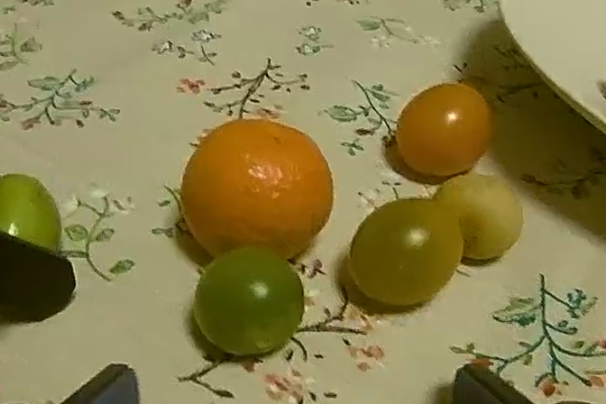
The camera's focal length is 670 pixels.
Listing the small orange tomato at 444,130 and the green round fruit at 248,299 by position from left to right, someone accidentally reversed the order. Which ended up first, the small orange tomato at 444,130 or the green round fruit at 248,299?
the small orange tomato
Suppose someone mistakenly exchanged the positions of the green round fruit at 248,299 and the olive-green fruit at 403,252. Would the olive-green fruit at 403,252 end up on the left or right of the green round fruit at 248,299 from this camera's view?
left
If this image were projected onto a see-through screen, is the small orange tomato at 444,130 on the right or left for viewers behind the screen?
left
